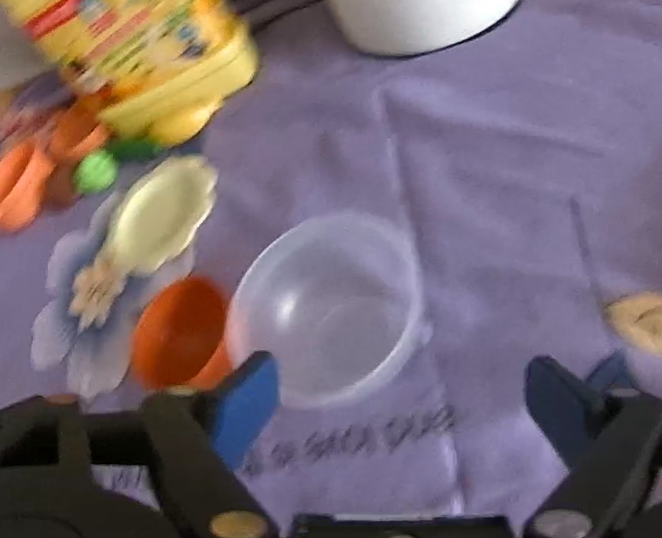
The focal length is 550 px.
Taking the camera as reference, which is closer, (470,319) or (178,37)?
(470,319)

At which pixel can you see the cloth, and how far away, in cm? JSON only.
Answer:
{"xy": [601, 98], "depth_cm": 27.4}

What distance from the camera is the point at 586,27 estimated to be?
30.6 cm

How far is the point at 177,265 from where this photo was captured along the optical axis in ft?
1.153

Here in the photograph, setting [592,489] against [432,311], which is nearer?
[592,489]

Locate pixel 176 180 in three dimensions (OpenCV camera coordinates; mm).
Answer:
(-116, -64, 396)

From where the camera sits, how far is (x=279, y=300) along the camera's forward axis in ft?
0.897

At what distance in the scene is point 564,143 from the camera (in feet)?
0.892

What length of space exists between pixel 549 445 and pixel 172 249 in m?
0.260

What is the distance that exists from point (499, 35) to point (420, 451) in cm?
27.1

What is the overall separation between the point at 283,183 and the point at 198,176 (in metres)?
0.073

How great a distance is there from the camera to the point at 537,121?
28.6 centimetres

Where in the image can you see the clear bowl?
(331, 309)

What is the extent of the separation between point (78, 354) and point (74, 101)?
1.041 ft

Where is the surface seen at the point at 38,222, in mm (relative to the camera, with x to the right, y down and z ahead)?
(-282, -40, 474)

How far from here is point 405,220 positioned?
0.961ft

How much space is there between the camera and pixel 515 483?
202mm

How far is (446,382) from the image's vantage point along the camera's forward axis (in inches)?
9.30

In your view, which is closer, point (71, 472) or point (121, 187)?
point (71, 472)
